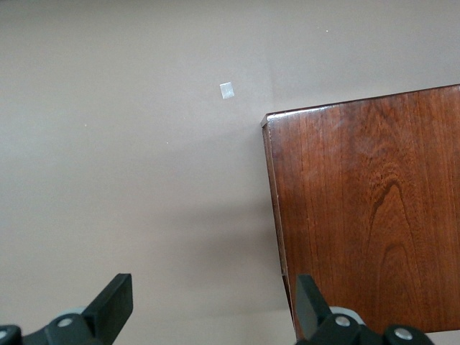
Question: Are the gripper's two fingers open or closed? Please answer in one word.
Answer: Open

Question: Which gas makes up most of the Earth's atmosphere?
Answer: Nitrogen

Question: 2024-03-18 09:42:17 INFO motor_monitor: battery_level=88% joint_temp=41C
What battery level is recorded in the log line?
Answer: The recorded battery level is 88%.

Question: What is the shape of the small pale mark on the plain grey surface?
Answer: The small pale mark is roughly square.

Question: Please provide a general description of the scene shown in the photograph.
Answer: The photograph shows a plain, pale greyish surface with a brown wood-grain object on the right and a small pale square mark near the top. Two dark gripper fingers extend into view from the bottom edge.

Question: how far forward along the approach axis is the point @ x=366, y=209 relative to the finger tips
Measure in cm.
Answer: 21.4

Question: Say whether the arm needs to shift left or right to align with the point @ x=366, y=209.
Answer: right

